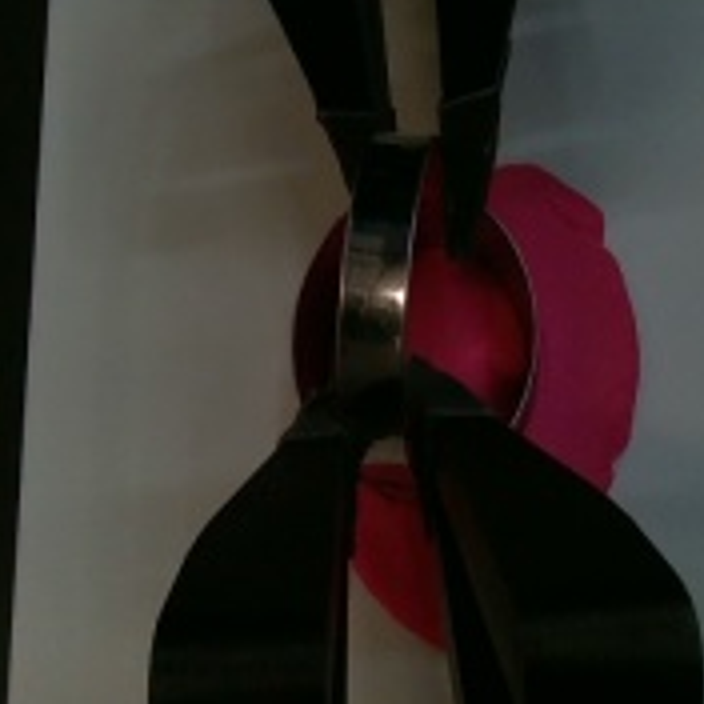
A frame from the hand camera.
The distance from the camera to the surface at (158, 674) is 7.0 centimetres.
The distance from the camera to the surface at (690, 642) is 7.1 centimetres.
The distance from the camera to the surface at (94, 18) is 19.5 centimetres.
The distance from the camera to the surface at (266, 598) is 7.7 centimetres.
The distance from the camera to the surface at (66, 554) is 17.6 centimetres.
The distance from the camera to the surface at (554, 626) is 7.2 centimetres.
